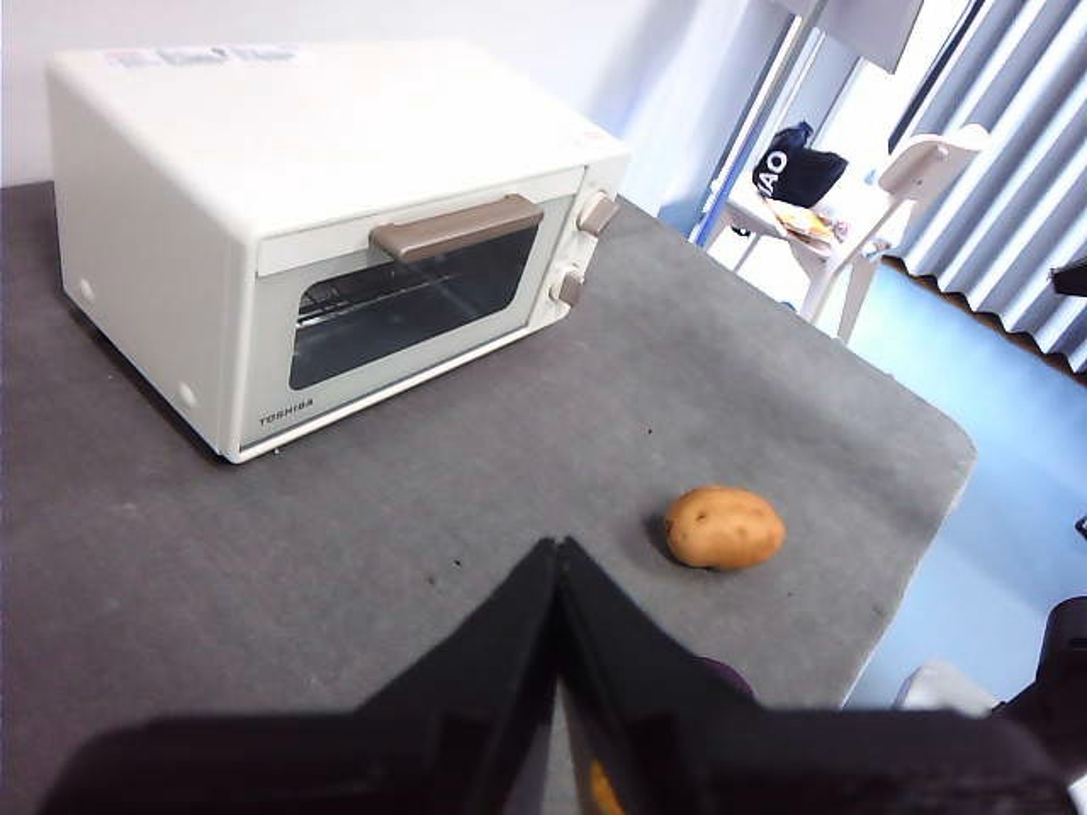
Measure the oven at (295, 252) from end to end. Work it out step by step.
Actual size ~ 40.8 cm
Edges: (60, 260), (596, 243)
Apparent size = sqrt((596 - 60)**2 + (260 - 243)**2) = 536 px
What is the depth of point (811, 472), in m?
0.735
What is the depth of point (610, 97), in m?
1.321
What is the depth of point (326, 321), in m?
0.483
